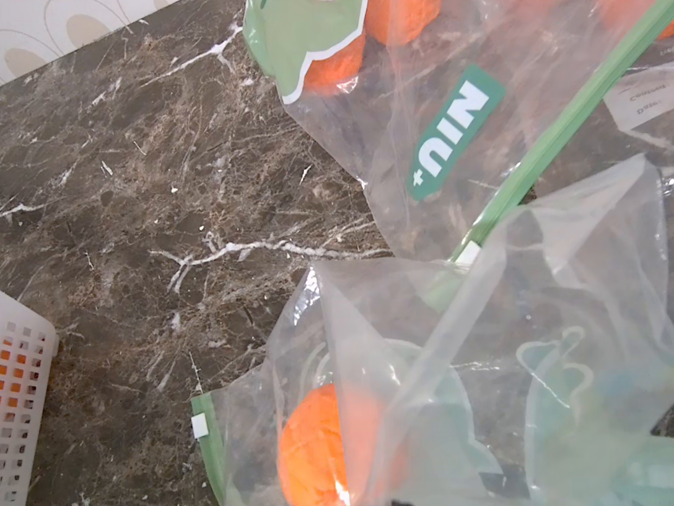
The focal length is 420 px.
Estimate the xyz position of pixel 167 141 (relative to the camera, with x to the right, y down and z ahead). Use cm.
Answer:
(-16.0, -9.8, 43.9)

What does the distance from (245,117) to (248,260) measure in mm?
136

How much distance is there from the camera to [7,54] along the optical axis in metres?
0.636

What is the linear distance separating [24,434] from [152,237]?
175 mm

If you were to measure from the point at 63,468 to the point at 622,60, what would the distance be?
44.3cm

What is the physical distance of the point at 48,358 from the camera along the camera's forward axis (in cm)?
38.3

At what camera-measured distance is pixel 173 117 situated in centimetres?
44.9

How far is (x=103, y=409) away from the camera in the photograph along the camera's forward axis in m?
0.349

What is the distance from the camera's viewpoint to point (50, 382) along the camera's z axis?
38.6 cm

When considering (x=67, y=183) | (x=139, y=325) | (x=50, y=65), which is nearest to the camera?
(x=139, y=325)

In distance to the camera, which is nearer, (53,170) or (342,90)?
(342,90)

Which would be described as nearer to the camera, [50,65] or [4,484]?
[4,484]

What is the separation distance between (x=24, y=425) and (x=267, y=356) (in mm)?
210

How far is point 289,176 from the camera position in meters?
0.355

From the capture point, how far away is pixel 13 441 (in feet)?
1.115

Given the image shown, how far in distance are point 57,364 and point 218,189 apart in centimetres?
20.1

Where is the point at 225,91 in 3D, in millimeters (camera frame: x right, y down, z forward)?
(-102, -141, 428)

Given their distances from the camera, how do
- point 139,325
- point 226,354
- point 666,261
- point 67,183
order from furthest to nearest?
point 67,183, point 139,325, point 226,354, point 666,261

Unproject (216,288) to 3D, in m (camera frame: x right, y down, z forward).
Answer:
(-0.093, 0.028, 0.344)

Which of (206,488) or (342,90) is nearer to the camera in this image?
(206,488)

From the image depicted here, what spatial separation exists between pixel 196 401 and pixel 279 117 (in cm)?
23.0

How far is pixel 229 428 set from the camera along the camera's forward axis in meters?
0.293

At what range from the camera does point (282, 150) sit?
0.368 metres
